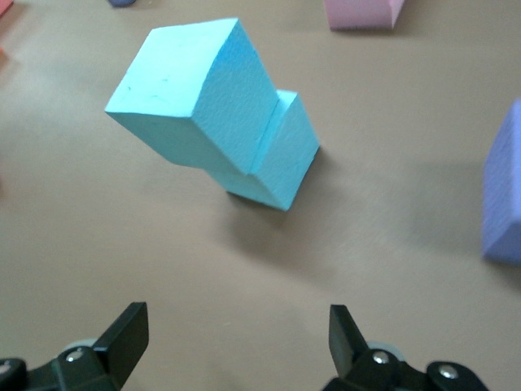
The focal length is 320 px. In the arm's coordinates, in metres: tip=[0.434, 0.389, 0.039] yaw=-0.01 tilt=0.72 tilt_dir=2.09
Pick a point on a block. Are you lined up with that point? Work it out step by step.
Block: at (501, 173)
Where the gripper would land if it went straight down: (277, 321)
Offset right in the image ~ 0.134 m
Offset up in the image ~ 0.055 m
Image right, in the arm's axes = (cos(yaw), sin(yaw)) = (cos(-0.01), sin(-0.01)) = (1.000, -0.010)
Image up, in the arm's axes = (-sin(yaw), cos(yaw)) = (0.010, 1.000)
Move = offset right * image right + offset up * image up = 0.134 * (1.000, -0.010) + 0.055 * (0.010, 1.000) = (0.135, 0.054) m
Target = tip + move = (0.434, 0.389) + (0.135, 0.054) = (0.569, 0.443) m
Length of the move = sqrt(0.135**2 + 0.054**2) = 0.145 m
Lined up (within 0.02 m)? 0.145 >= 0.02, so no
